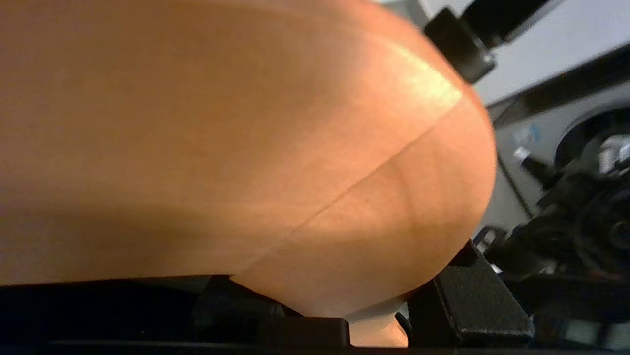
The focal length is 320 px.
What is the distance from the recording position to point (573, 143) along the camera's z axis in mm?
975

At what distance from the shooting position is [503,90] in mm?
1207

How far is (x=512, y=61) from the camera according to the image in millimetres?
1198
